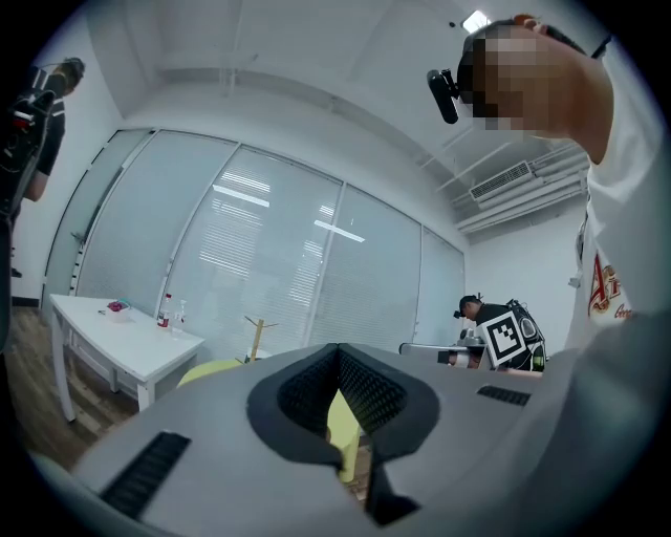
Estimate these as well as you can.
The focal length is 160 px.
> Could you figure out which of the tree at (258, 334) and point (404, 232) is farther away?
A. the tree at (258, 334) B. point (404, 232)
B. point (404, 232)
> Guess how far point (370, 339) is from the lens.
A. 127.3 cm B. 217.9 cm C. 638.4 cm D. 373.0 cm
A. 127.3 cm
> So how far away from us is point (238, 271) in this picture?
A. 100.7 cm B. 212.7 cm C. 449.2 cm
A. 100.7 cm
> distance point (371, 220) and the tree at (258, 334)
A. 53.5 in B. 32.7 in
A. 53.5 in
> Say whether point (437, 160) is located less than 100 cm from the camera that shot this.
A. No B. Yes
A. No
